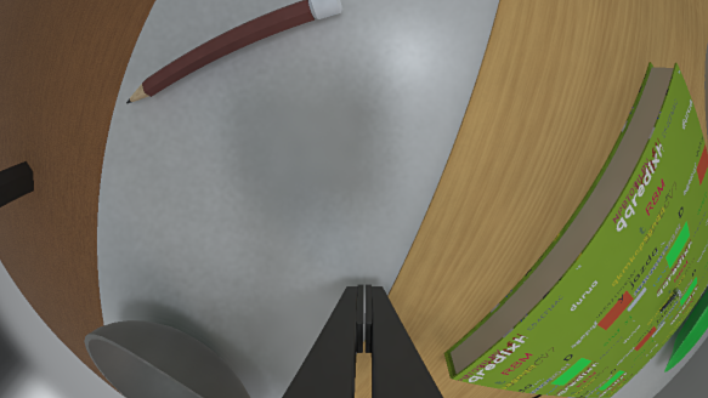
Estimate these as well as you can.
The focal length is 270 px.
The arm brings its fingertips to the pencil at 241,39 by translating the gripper 1.4 in to the left, 3.5 in up and 0.1 in back.
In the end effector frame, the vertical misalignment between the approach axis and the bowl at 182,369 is 1.0 in down.
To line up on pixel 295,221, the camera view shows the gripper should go up.
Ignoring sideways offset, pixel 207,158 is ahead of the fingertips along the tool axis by 0.2 in.
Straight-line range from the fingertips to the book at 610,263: 4.1 in.
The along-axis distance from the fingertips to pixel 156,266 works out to 0.3 in.
